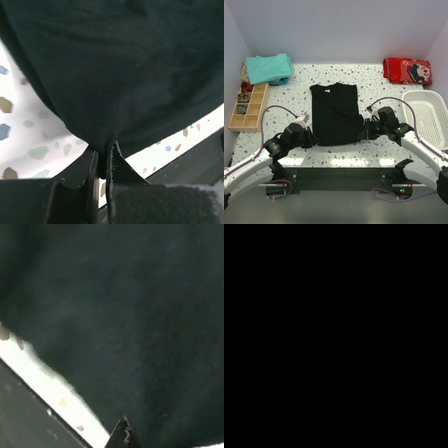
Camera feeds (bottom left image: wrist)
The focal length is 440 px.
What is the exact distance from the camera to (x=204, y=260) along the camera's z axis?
0.626ft

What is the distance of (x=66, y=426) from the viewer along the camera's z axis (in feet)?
0.989

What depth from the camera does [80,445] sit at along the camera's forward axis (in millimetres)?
294

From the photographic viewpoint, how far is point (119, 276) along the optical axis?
0.224m

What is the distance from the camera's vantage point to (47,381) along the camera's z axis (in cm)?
30.6

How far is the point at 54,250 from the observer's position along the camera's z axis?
0.248 m

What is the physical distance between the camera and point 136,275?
218mm

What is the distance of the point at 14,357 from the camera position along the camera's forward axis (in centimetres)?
32.9

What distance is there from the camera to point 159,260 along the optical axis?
20.8cm
